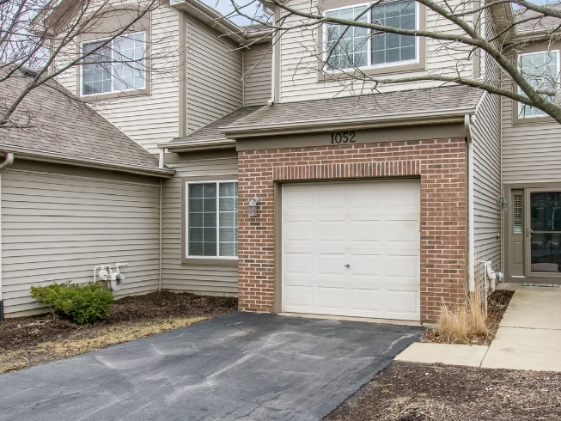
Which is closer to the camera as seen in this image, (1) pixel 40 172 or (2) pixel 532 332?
(2) pixel 532 332

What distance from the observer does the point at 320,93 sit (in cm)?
1022

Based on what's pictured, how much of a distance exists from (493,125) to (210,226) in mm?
6489

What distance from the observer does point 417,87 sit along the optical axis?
9255 mm

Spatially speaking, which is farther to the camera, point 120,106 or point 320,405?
point 120,106

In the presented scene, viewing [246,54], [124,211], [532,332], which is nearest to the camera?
[532,332]

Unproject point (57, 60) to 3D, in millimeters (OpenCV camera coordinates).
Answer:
(-4945, -3367, 12531)

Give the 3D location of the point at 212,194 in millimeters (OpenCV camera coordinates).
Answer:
(-1409, -343, 11568)

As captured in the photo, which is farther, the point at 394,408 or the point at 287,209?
the point at 287,209

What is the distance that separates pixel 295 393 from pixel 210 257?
6707mm

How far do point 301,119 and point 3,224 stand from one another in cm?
514

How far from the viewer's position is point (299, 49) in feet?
34.8

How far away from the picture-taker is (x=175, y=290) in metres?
12.0

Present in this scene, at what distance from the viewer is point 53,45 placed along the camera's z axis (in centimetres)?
824

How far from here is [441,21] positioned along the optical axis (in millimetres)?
9094

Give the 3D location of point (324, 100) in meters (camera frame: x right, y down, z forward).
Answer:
(0.86, -2.11, 10.09)

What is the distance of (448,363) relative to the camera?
18.9 ft

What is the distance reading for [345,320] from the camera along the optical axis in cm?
847

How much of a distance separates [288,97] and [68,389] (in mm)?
6836

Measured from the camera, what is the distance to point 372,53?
9885 mm

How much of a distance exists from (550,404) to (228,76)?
440 inches

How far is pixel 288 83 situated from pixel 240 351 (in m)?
5.84

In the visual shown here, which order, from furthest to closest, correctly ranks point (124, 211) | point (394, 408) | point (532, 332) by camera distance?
1. point (124, 211)
2. point (532, 332)
3. point (394, 408)
